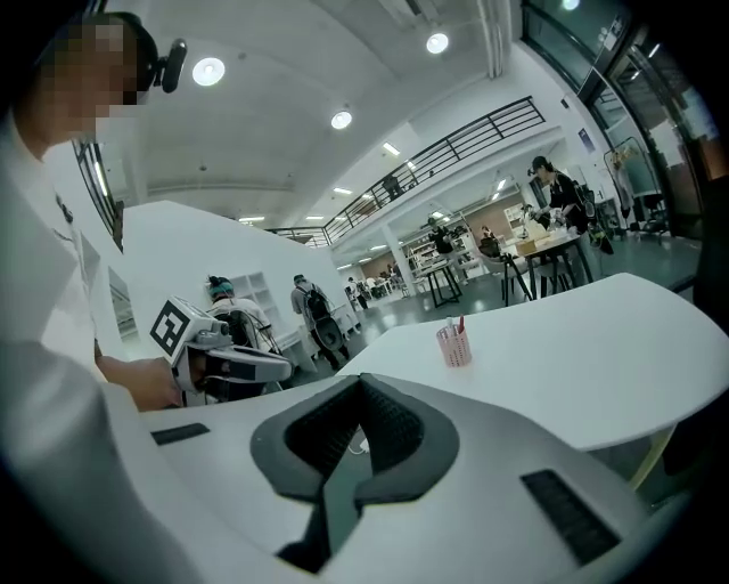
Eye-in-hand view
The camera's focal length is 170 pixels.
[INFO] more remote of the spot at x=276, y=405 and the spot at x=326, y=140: spot at x=326, y=140
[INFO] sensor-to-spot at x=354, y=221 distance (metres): 5.9
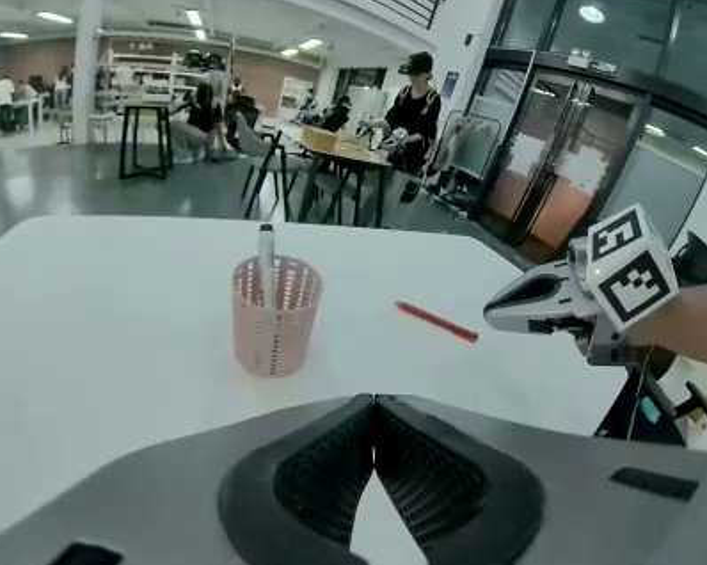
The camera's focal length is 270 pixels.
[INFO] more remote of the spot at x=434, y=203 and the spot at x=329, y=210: spot at x=434, y=203
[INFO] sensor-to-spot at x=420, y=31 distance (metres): 3.4
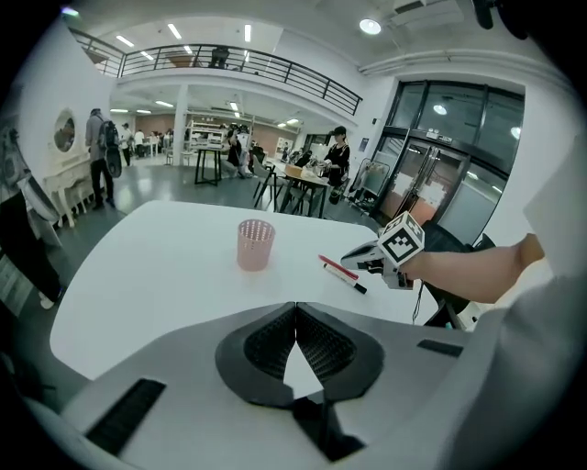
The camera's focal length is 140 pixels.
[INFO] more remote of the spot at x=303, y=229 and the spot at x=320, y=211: spot at x=320, y=211
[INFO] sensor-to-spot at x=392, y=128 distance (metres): 2.9
